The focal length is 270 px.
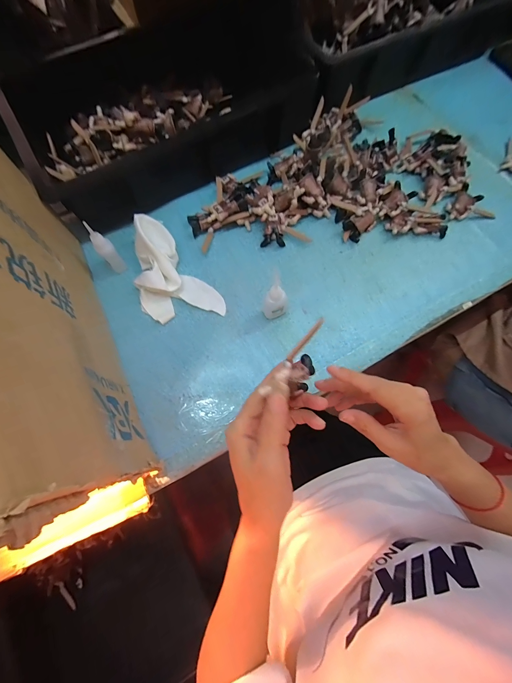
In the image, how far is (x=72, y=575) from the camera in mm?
532

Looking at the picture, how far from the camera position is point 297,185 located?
0.403 metres

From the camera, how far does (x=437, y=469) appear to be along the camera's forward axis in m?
0.239

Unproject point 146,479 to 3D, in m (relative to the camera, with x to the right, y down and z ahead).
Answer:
(-0.126, 0.160, 0.316)

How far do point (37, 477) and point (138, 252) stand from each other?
0.324m

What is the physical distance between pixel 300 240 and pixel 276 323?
145mm

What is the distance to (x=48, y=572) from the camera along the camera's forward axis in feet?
1.780

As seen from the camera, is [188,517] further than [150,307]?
Yes

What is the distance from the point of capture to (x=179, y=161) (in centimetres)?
53.6

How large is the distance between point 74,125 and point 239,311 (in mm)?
377

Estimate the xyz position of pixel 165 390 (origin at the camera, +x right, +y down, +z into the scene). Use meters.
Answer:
(-0.116, 0.063, 0.352)

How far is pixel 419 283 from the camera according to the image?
0.407m

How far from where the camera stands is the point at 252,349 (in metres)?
0.372

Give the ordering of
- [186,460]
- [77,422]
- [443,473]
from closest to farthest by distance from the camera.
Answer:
[77,422] → [443,473] → [186,460]

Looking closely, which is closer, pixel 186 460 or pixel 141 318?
pixel 186 460

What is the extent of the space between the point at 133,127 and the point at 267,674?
0.617 meters

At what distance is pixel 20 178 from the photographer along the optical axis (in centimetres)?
30.6

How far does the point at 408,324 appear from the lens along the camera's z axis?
0.390m

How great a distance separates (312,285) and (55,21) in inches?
30.77

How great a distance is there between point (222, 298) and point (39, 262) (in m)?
0.209

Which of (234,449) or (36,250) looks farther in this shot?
(36,250)

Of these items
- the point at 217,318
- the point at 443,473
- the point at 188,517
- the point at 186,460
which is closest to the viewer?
the point at 443,473

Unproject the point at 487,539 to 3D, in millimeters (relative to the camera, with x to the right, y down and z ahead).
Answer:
(235, 201, 278)
